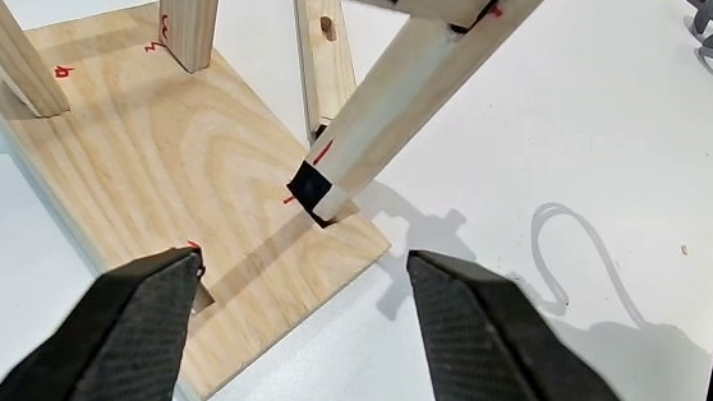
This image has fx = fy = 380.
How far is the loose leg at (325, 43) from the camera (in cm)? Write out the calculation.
Actual size ≈ 4.1 cm
Opposite edges: (299, 46), (348, 41)
Apparent size = √((348 - 299)² + (46 - 41)²) = 49 px
Depth = focal length · actual size / apparent size = 380 · 4.1 / 49 = 31.8 cm
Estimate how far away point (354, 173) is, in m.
0.199
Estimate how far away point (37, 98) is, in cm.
20.0
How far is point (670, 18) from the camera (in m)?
0.591
